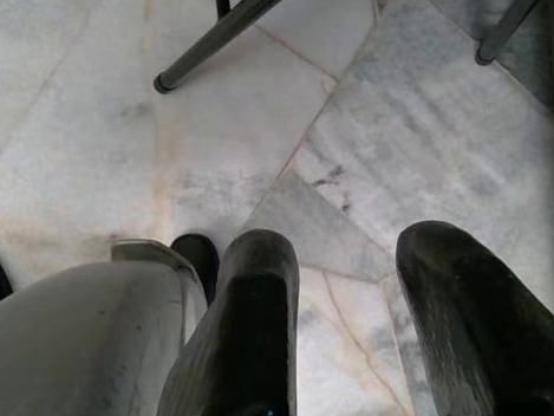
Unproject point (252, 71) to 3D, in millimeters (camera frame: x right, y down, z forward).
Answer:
(-33, -182, 644)

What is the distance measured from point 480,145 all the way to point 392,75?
0.158 meters

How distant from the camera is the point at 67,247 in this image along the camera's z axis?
63.6 cm

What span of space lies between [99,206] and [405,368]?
18.54 inches

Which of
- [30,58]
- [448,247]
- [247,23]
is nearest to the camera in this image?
[448,247]

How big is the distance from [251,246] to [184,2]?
2.007 ft

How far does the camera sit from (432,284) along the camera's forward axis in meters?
0.079

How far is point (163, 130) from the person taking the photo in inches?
25.12

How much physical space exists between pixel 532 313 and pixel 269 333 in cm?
3.6

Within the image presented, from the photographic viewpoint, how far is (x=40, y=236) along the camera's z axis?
2.084 ft

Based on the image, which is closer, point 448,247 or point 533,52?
point 448,247

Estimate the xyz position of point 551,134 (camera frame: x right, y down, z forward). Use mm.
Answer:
(388, -104, 663)

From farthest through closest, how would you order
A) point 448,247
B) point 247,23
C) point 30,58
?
point 30,58, point 247,23, point 448,247

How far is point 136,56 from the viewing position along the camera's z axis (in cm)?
62.9

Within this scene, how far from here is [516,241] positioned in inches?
26.13

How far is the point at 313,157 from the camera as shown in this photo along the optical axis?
65.0cm

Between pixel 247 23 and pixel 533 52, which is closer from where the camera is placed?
pixel 247 23

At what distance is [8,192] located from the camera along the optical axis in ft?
2.078

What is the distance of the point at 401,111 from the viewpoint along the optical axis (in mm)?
656

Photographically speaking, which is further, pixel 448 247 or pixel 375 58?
pixel 375 58

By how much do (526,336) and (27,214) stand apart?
26.64 inches

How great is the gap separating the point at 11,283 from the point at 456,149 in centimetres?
62.7

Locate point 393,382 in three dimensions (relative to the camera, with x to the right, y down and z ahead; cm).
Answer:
(16.3, 24.4, 65.4)
